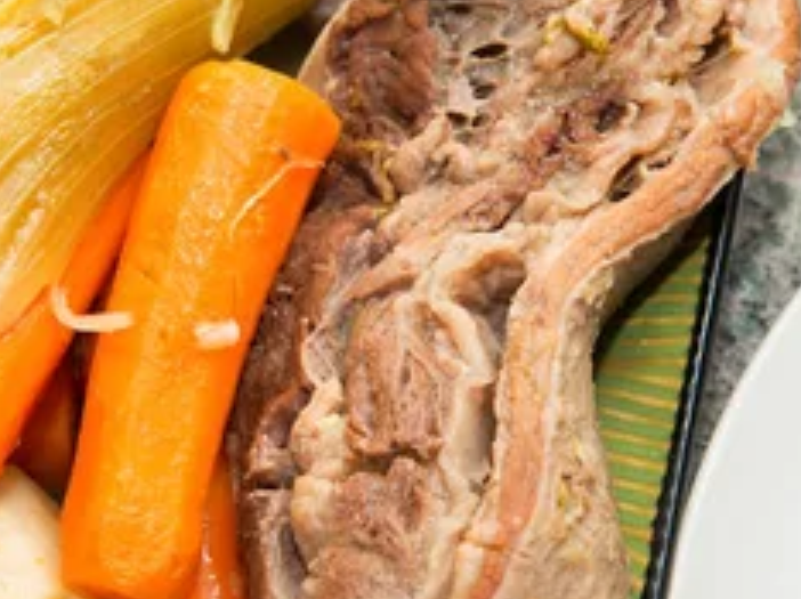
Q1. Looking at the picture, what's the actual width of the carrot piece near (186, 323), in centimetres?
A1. About 2.7cm across.

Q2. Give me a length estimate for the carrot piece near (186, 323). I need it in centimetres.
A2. Approximately 10.3cm.

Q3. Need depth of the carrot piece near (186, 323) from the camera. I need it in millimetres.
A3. Roughly 513mm from the viewpoint.

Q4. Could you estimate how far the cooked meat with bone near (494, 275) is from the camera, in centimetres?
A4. About 49.4cm from the camera.

